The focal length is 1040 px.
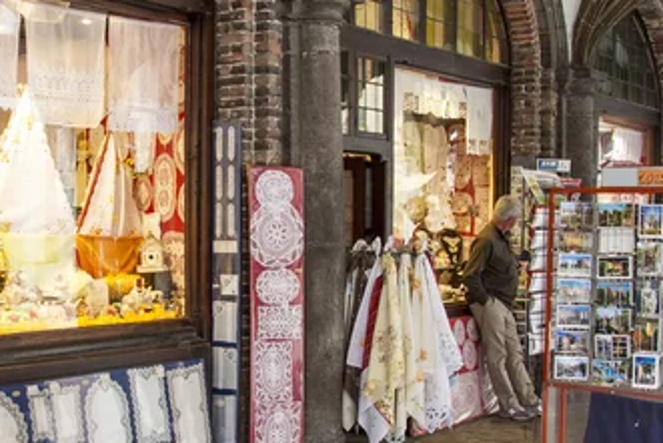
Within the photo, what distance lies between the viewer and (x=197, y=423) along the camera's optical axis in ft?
21.7

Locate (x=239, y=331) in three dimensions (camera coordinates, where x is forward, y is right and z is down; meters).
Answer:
(6.79, -0.60, 0.72)

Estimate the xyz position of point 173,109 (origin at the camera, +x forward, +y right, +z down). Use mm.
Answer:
(6980, -1064, -754)

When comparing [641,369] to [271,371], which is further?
[271,371]

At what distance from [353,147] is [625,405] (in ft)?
11.2

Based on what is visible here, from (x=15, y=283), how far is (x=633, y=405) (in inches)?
142

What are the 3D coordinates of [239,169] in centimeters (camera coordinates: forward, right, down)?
(677, -60, -34)

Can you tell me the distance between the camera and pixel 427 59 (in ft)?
31.0

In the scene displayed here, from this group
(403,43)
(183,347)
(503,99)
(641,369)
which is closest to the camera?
(641,369)

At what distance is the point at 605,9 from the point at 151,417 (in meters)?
6.86

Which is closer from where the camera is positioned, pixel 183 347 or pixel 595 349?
pixel 595 349

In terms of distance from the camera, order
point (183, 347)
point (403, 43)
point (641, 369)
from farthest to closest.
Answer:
point (403, 43), point (183, 347), point (641, 369)

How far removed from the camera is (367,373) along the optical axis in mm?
7047

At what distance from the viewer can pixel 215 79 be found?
702 cm

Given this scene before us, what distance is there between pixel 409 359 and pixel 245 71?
7.28 feet

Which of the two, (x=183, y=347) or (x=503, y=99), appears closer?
(x=183, y=347)

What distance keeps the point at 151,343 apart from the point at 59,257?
80 cm

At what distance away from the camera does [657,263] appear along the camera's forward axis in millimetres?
5486

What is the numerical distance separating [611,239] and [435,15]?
4553mm

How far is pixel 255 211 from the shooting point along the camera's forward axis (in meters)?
6.74

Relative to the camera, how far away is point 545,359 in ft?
19.3

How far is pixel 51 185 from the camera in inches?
252

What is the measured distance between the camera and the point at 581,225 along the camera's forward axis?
5729 mm
